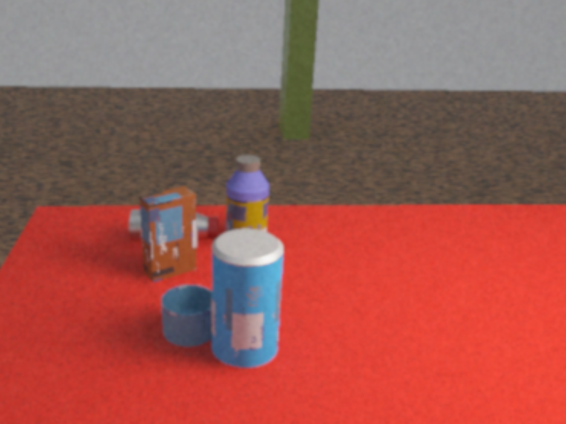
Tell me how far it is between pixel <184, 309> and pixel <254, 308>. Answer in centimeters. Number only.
13.1

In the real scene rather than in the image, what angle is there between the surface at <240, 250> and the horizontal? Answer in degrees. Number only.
1

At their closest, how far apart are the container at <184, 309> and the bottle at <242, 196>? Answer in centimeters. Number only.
16.1

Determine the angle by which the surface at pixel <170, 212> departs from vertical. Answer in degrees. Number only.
0

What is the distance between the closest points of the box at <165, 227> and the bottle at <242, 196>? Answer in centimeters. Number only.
7.1

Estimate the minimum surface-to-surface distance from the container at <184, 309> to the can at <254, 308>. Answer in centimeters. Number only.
0.5

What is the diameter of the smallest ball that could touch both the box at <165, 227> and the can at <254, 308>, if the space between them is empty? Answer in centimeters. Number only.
12.9

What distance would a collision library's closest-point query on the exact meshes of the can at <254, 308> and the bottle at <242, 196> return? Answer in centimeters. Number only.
17.9

